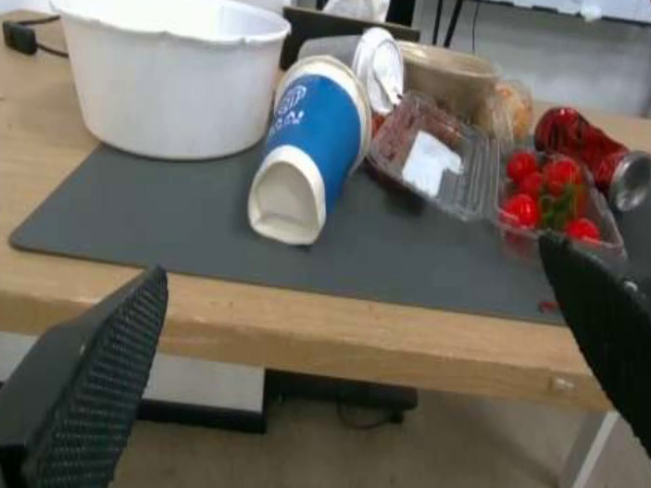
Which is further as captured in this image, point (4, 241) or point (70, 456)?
point (4, 241)

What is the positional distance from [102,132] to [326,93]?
198mm

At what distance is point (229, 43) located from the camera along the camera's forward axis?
0.350 m

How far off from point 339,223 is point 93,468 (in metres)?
0.276

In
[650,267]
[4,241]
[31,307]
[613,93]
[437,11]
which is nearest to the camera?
[31,307]

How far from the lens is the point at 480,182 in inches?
15.11

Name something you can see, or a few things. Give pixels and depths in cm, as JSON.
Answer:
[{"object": "red can", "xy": [595, 156], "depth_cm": 48.9}]

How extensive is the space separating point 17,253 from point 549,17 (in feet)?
10.323

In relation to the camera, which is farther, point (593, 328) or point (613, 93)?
point (613, 93)

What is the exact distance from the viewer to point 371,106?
540mm

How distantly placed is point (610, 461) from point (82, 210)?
1412 millimetres

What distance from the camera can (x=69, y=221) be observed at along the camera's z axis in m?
0.290

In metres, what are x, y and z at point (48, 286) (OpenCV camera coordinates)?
(-0.151, 0.018, 0.242)

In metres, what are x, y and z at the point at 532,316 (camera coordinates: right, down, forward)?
(0.133, 0.035, 0.292)

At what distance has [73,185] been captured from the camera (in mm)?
326

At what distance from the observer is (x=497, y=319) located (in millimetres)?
285

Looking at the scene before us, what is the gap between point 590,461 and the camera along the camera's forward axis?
1.084 meters

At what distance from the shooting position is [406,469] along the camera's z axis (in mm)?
1120
